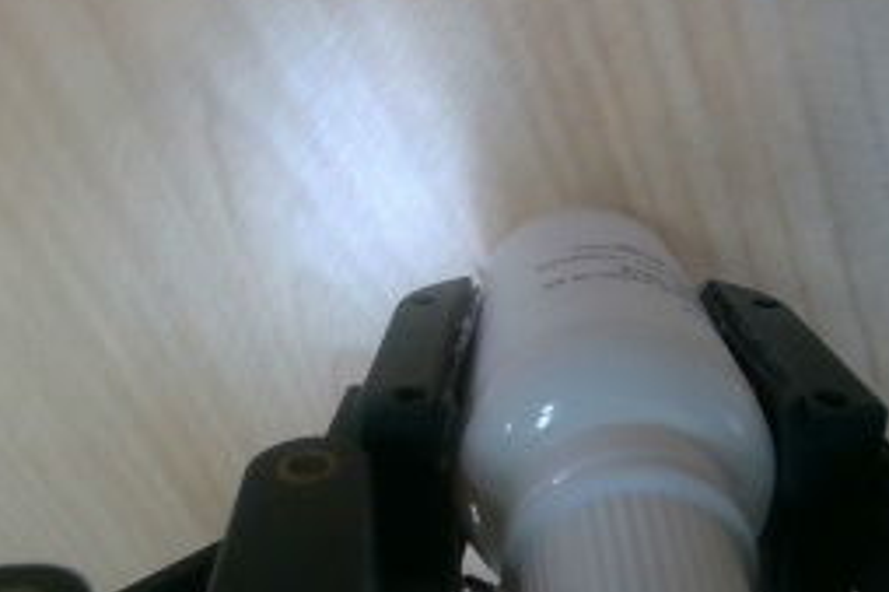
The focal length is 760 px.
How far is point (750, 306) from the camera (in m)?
0.10
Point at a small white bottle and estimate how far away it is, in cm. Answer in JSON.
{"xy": [617, 446], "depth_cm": 6.8}
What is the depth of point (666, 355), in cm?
7.4
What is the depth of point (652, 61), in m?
0.11
